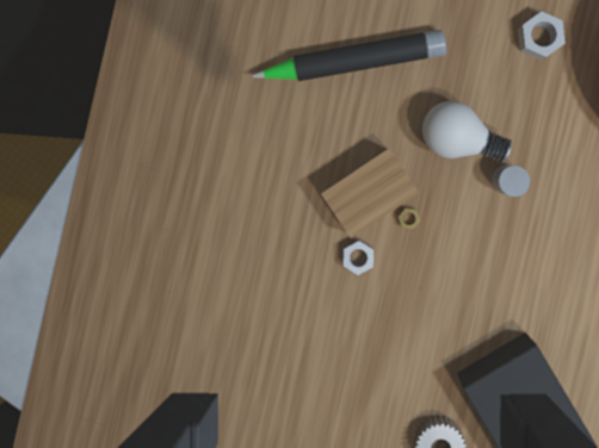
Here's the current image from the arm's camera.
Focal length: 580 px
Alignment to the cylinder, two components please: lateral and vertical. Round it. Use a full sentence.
The alignment correction needed for the cylinder in the gripper frame is 9 cm right and 5 cm up.
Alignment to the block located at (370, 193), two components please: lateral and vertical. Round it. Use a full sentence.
The alignment correction needed for the block located at (370, 193) in the gripper frame is 1 cm right and 4 cm up.
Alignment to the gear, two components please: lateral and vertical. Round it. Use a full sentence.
The alignment correction needed for the gear in the gripper frame is 5 cm right and 11 cm down.
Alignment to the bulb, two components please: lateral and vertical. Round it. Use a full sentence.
The alignment correction needed for the bulb in the gripper frame is 6 cm right and 8 cm up.
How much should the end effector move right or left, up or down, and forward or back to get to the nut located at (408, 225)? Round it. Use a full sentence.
The end effector reaches the nut located at (408, 225) with its fingertips after moving 3 cm right, 2 cm up and 24 cm forward.
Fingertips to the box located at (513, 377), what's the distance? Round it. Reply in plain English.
Straight-line range from the fingertips to the box located at (513, 377): 25 cm.
